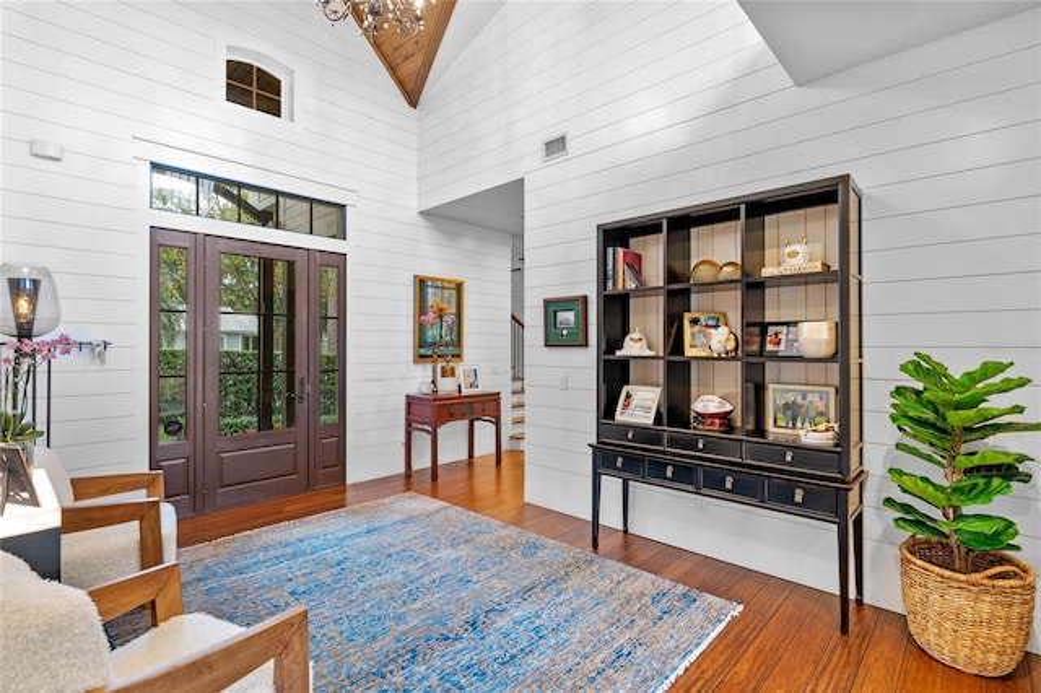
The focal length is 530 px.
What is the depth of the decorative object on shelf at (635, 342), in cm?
354.3
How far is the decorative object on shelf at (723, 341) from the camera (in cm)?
313.9
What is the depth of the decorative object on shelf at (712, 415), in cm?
318.9
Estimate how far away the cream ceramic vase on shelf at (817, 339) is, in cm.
272.3
